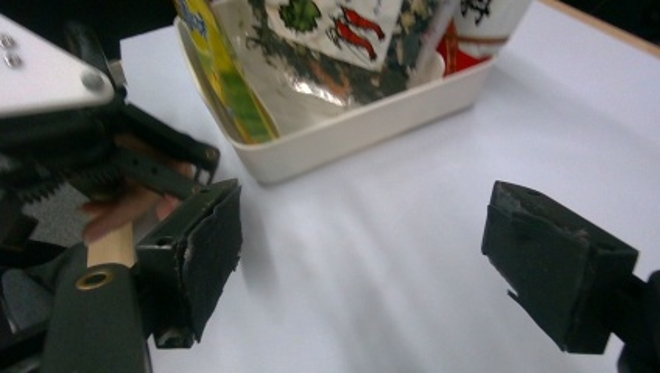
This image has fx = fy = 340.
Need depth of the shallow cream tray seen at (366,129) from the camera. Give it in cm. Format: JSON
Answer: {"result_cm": 25.3}
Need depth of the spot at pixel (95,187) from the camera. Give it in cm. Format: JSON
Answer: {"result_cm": 18.0}
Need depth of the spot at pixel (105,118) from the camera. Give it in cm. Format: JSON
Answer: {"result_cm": 16.4}
